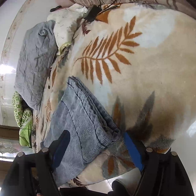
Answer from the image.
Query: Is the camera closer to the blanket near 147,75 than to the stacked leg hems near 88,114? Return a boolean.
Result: true
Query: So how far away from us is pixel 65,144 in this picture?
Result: approx. 94 mm
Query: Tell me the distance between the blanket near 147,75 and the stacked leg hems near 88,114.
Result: approx. 99 mm
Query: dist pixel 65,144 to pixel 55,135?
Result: approx. 181 mm
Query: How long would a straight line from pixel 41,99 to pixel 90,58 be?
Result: approx. 578 mm
